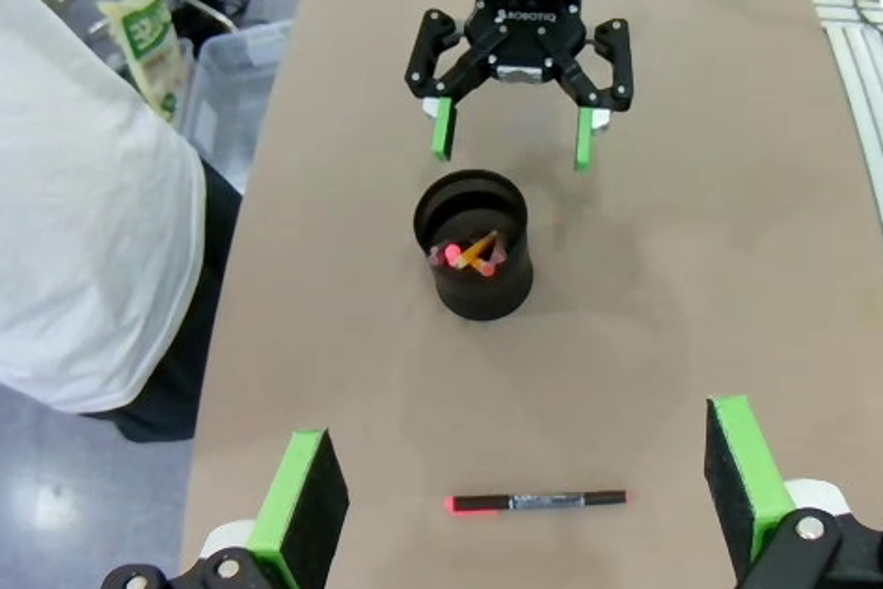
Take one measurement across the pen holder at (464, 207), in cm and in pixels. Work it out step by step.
Real size: about 11.9 cm
Opposite edges: (465, 170), (479, 319)
Size in the image = sqrt((479 - 465)^2 + (319 - 170)^2) = 150 px
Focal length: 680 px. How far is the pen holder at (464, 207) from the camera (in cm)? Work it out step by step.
Distance = focal length * real size / size in the image = 680 * 11.9 / 150 = 53.9 cm
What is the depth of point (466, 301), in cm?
52.2
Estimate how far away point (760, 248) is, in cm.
56.2
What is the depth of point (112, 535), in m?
1.355
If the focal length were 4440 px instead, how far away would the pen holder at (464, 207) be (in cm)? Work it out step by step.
Distance = focal length * real size / size in the image = 4440 * 11.9 / 150 = 352.2 cm
